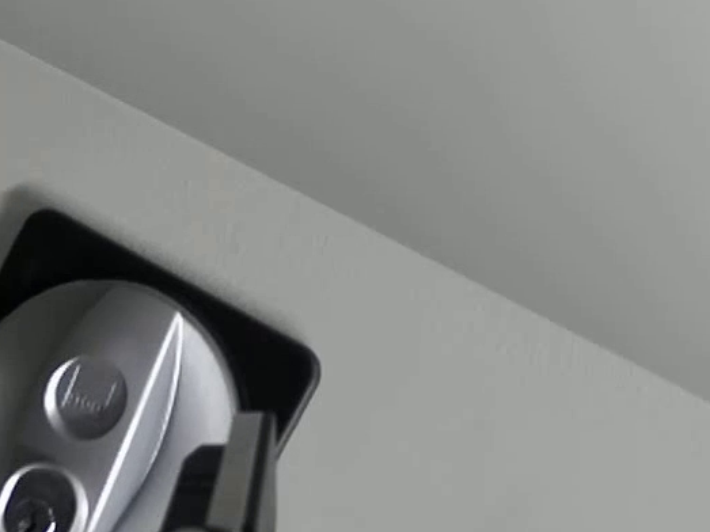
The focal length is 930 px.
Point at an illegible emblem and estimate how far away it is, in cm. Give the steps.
Pixel: (86, 398)
Edge pixels: (90, 357), (90, 439)
Apparent span = 439 - 357 = 82 px
Actual span ≈ 2.0 cm
Distance = focal length × actual span / apparent span = 930 × 2.0 / 82 = 22.7 cm
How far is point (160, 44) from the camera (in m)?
0.408
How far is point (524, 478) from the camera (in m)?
0.220
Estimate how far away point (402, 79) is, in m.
0.396
